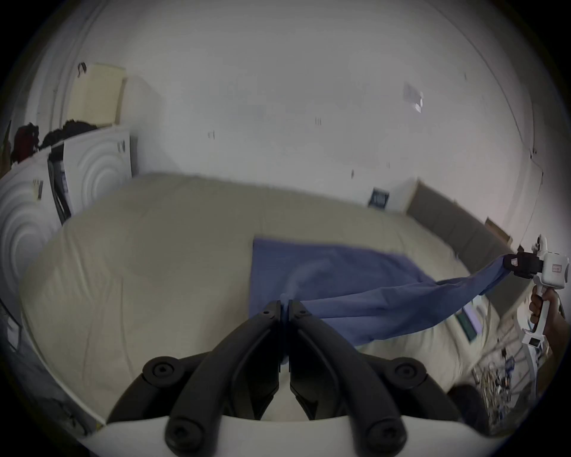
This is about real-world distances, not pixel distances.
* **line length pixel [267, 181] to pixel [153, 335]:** 79.9 centimetres
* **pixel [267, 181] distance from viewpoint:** 84.8 centimetres
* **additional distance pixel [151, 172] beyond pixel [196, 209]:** 19.8 centimetres
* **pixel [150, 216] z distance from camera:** 40.6 centimetres
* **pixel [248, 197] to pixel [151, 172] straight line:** 60.8 centimetres
